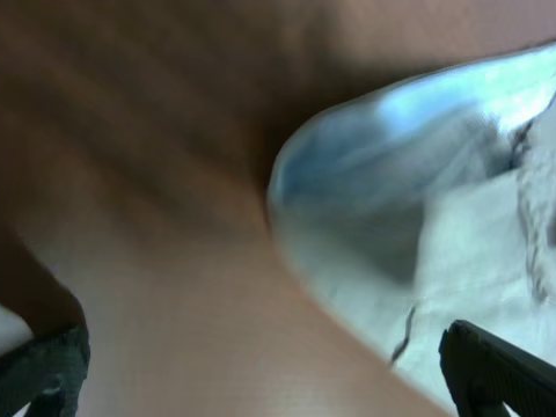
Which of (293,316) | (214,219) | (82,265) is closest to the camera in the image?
(82,265)

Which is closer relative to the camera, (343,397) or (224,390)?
(224,390)

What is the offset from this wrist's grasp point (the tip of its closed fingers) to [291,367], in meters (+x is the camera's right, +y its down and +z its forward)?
(0.009, 0.032, 0.059)

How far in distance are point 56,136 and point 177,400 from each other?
90mm

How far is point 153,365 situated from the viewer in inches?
4.43

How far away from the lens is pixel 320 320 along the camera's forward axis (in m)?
0.159

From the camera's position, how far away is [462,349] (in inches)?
3.47

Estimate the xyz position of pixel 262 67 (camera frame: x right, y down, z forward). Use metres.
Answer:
(-0.005, -0.042, 0.113)

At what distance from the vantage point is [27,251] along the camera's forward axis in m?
0.084

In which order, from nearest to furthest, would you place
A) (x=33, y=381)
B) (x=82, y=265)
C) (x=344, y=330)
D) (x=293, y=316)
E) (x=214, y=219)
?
(x=33, y=381) → (x=82, y=265) → (x=214, y=219) → (x=293, y=316) → (x=344, y=330)

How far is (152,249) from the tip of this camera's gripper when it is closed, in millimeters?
39

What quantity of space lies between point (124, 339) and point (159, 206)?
3.9 centimetres

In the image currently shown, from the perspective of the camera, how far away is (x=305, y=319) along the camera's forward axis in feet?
0.502

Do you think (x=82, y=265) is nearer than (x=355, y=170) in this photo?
Yes

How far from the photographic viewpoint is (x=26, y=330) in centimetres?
8.8

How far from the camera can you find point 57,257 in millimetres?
89

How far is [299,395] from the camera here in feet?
0.534

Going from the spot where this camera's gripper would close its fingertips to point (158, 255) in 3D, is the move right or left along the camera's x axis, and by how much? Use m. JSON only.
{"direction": "left", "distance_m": 0.030}

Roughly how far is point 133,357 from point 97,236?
39 mm

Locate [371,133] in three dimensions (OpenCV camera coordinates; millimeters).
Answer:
(37, -30, 150)

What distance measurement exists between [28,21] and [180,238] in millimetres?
62

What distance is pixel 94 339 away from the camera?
0.099m

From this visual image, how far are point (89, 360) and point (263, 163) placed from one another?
0.244ft

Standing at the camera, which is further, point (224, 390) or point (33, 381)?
point (224, 390)

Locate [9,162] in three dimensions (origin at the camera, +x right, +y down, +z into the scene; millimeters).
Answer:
(-58, -10, 78)

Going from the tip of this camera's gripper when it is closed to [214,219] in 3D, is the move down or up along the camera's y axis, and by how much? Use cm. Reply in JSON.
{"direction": "up", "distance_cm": 3.1}
